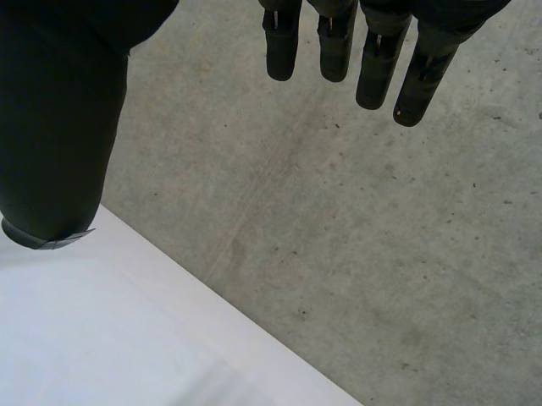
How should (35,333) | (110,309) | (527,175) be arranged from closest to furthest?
(35,333) → (110,309) → (527,175)

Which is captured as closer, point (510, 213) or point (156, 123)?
point (510, 213)

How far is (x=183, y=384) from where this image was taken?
41.6 centimetres

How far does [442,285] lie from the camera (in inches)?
23.12

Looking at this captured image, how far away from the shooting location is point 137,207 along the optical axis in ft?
2.583

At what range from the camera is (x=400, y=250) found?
61.1 centimetres

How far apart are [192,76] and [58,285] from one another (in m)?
0.514

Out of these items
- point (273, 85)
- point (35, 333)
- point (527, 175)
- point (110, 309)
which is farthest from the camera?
point (273, 85)

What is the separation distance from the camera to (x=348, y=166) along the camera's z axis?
2.117ft

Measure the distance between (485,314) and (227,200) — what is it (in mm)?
523

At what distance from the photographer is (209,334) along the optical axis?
21.74 inches

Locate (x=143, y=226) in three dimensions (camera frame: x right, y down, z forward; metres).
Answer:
(-0.291, 0.061, 0.780)

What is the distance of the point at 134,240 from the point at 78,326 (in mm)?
330

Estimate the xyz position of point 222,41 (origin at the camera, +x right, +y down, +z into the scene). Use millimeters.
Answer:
(-102, -354, 738)

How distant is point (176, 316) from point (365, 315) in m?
0.343

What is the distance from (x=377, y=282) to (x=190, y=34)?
673mm

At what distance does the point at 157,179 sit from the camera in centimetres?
77.4

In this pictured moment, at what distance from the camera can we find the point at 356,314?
62.9 cm

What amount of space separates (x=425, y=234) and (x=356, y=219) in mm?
125

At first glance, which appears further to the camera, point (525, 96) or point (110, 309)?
point (525, 96)

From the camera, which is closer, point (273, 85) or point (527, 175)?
point (527, 175)

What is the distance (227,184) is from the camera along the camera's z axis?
0.721 m

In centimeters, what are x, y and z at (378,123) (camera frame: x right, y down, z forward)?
(21.0, -14.7, 63.2)
